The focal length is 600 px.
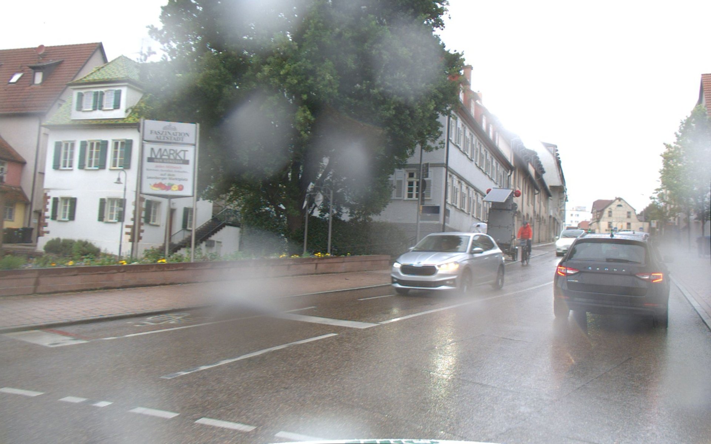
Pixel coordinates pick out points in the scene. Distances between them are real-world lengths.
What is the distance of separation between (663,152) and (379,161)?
25.6 metres

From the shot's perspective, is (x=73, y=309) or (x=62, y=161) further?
(x=62, y=161)

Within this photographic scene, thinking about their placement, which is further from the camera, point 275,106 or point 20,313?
point 275,106

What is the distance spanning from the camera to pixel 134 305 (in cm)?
1068

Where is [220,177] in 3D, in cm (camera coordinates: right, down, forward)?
(-504, -138, 2137)

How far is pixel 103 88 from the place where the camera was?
1422 inches

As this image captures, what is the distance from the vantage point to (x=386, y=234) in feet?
81.5

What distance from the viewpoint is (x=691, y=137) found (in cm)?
3897

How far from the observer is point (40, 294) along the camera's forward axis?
37.7ft

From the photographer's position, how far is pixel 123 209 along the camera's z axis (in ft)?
110

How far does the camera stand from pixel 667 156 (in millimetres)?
38508

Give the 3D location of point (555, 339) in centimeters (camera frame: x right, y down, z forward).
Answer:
(273, 162, 842)

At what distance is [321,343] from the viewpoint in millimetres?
7722

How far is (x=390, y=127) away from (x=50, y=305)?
1256 centimetres

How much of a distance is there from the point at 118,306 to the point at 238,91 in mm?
10773

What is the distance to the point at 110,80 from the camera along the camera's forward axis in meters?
36.1

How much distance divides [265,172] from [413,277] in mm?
9491

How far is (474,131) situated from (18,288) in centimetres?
2709

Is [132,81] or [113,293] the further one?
[132,81]

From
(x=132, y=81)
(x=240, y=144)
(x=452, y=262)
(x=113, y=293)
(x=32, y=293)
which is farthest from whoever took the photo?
(x=132, y=81)

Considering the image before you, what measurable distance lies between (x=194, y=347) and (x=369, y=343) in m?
2.20

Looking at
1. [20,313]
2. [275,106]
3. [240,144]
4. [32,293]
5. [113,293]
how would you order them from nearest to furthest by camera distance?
[20,313] < [32,293] < [113,293] < [275,106] < [240,144]

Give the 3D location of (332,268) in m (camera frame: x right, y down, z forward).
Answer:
(-0.87, 1.44, 18.16)
